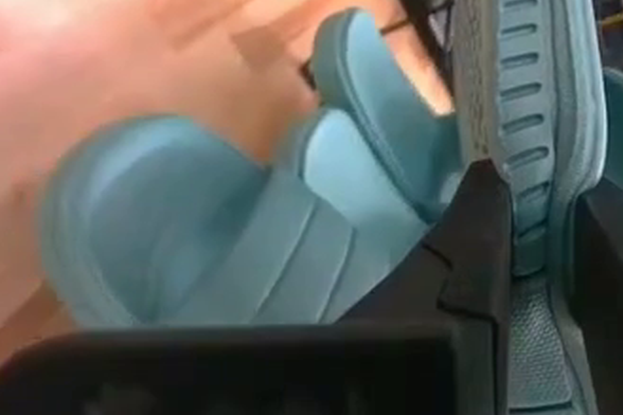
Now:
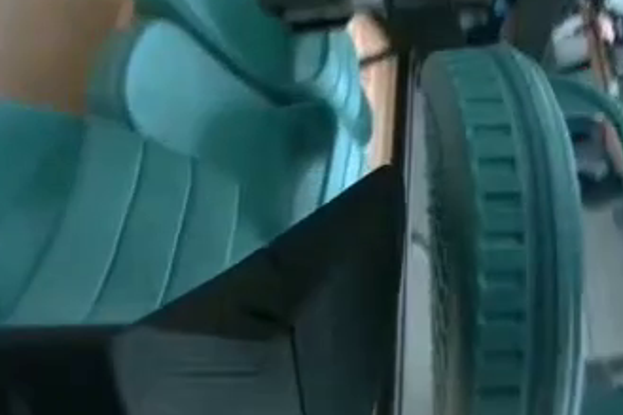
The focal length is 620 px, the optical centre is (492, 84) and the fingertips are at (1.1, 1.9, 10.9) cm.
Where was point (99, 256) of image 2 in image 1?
[265, 277]
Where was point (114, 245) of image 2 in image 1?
[276, 274]
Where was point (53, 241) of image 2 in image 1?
[224, 259]
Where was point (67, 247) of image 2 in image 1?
[238, 260]
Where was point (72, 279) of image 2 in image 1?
[235, 293]
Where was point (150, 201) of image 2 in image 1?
[314, 245]
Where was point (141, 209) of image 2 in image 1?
[305, 248]
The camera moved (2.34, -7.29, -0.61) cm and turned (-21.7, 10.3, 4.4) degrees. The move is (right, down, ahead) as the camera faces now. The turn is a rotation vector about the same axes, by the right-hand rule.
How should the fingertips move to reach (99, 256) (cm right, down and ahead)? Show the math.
In image 1: (265, 277)
Lens distortion: small
Corrected for the turn = (265, 277) rotated by (21.7, -10.3, -4.4) degrees = (150, 63)
Disparity in y = 63 - 256 = -193 px
Pixels from centre = 63 - 84 = -21 px
Depth = (focal length * move down - pixels from centre * move ahead) / disparity = (620 * (-7.29) - (-21) * (-0.61)) / (-193) = (-4519.8 - 12.81) / (-193) = -4532.61 / (-193) = 23.5 cm
Right of the camera ≈ -15.1 cm
Down from the camera ≈ 6.6 cm
From the fingertips = (right, down, depth) - fingertips = (-15.1, 6.6, 23.5) - (1.1, 1.9, 10.9) = (-16.2, 4.7, 12.6) cm
Between the fingers? no
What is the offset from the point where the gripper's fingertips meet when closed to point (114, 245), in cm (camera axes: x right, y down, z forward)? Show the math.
In image 1: (276, 274)
Lens distortion: small
Corrected for the turn = (276, 274) rotated by (21.7, -10.3, -4.4) degrees = (162, 59)
Disparity in y = 59 - 245 = -186 px
Pixels from centre = 59 - 84 = -25 px
Depth = (focal length * move down - pixels from centre * move ahead) / disparity = (620 * (-7.29) - (-25) * (-0.61)) / (-186) = (-4519.8 - 15.25) / (-186) = -4535.05 / (-186) = 24.4 cm
Right of the camera ≈ -15.1 cm
Down from the camera ≈ 6.4 cm
From the fingertips = (right, down, depth) - fingertips = (-15.1, 6.4, 24.4) - (1.1, 1.9, 10.9) = (-16.2, 4.5, 13.5) cm
Between the fingers? no
